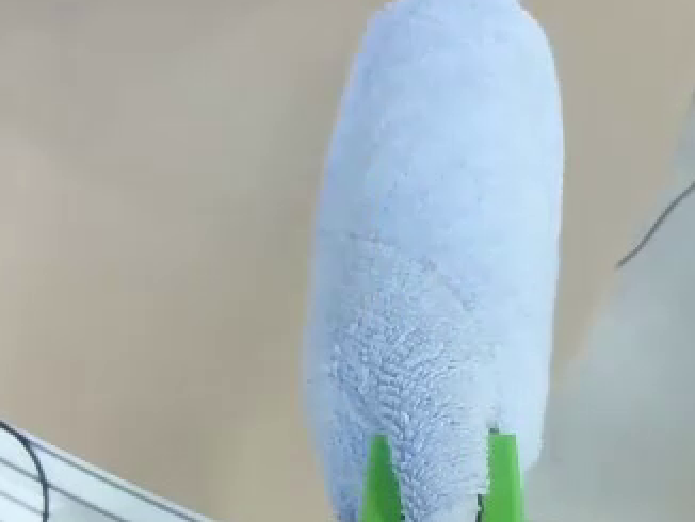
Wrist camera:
Looking at this photo, is the spot at (x=116, y=367) or the spot at (x=685, y=497) farther from where the picture was taken? Tell me briefly.
the spot at (x=685, y=497)

Which is further into the scene, the spot at (x=427, y=273) or the spot at (x=683, y=94)? Tell me briefly.
the spot at (x=683, y=94)

How far away does the spot at (x=241, y=431) sit from the point where this was shot? Tell me briefly.
51.7 cm or so.

Depth estimate for the spot at (x=661, y=79), please. Tell me briefly.
The depth is 52.8 cm.

How far are the spot at (x=427, y=273) and the spot at (x=116, y=367) from each other? Tell me briefly.
About 39.4 cm, straight-line.

what is distance of the spot at (x=231, y=420) to the camera
Tell me briefly.
51.6 cm, roughly.

